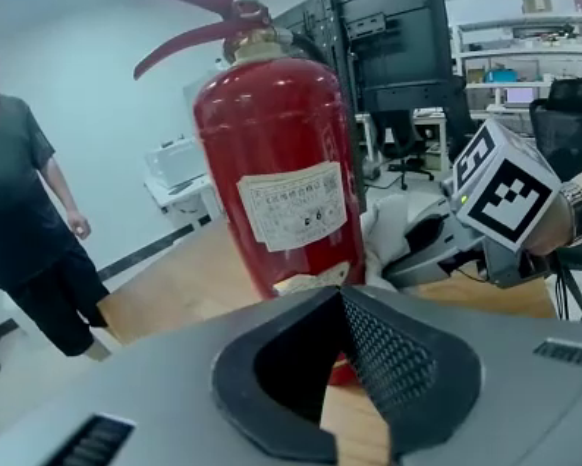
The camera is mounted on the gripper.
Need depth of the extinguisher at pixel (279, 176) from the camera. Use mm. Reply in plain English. Along the camera's viewing axis, the extinguisher at pixel (279, 176) is 140 mm out.
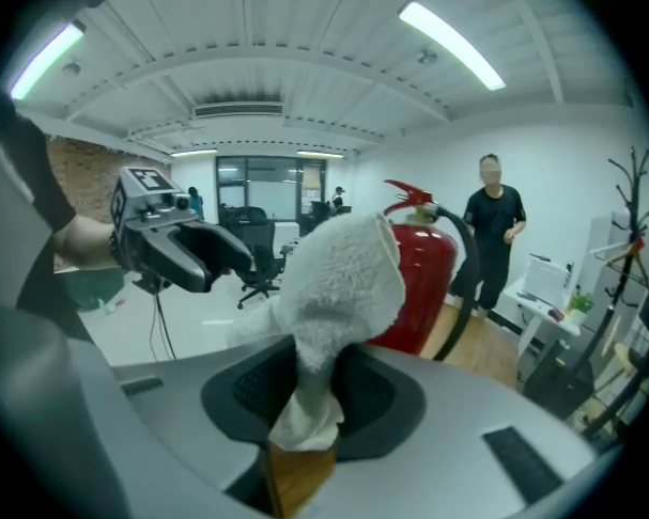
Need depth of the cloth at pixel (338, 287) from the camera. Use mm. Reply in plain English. Along the camera's viewing axis, the cloth at pixel (338, 287) is 76 mm out.
